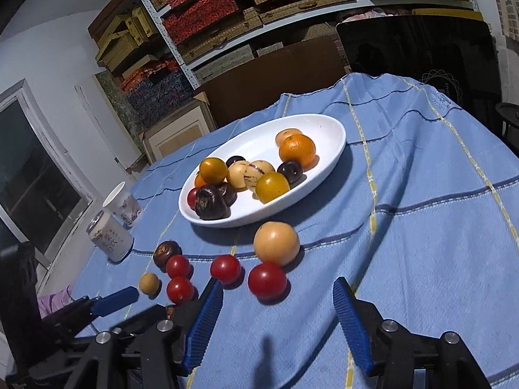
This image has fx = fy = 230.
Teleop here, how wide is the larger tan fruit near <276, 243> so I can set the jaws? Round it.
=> 4 centimeters
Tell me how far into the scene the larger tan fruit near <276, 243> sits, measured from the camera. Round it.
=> 19 centimeters
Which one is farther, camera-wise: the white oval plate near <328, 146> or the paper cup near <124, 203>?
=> the paper cup
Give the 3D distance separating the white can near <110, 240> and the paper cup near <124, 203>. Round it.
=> 10 centimeters
